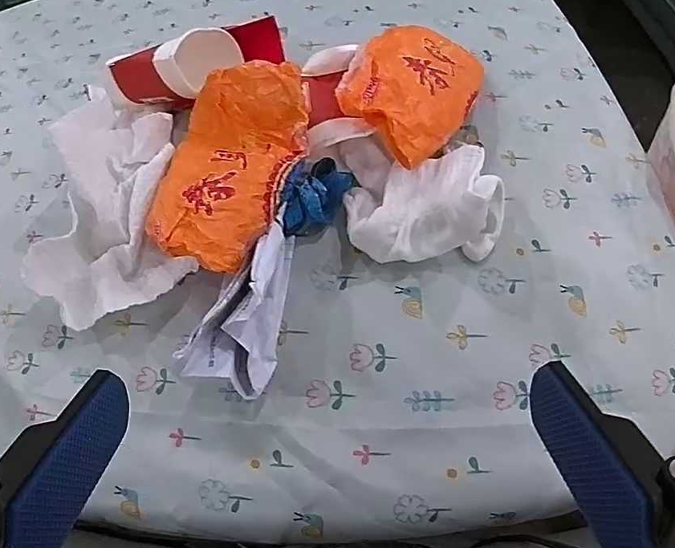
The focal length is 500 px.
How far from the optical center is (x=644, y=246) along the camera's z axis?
273mm

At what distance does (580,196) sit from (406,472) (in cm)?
20.4

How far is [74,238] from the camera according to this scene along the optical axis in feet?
0.851

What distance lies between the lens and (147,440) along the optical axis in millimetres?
243

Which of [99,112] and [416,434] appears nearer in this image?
[416,434]

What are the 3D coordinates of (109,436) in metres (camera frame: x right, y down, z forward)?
(-0.051, 0.038, 0.099)

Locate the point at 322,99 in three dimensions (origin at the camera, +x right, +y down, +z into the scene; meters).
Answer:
(-0.010, -0.114, 0.308)

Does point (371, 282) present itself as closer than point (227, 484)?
No

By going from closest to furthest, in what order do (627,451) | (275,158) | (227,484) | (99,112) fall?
(627,451)
(227,484)
(275,158)
(99,112)

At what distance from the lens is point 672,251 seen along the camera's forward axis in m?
0.268

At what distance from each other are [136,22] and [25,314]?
33.0 centimetres

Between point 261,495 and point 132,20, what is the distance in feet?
1.539

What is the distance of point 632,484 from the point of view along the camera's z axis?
0.067 m

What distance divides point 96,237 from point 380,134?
182 millimetres

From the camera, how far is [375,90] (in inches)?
10.89

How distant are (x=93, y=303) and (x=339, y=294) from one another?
14.3 centimetres

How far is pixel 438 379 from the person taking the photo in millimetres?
250

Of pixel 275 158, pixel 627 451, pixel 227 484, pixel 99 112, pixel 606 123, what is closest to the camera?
pixel 627 451

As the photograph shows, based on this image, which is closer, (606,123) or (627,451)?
(627,451)

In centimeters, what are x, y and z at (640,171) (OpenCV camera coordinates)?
(21.6, -6.8, 30.0)

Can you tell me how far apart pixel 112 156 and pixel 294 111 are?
0.414 feet

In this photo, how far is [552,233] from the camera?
0.934 ft

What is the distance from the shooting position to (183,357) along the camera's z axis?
0.240 metres
